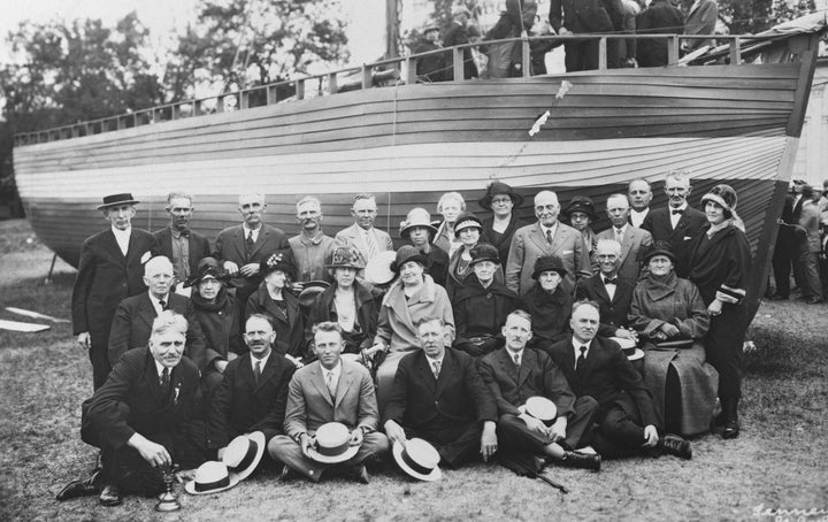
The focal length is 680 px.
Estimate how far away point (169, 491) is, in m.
4.246
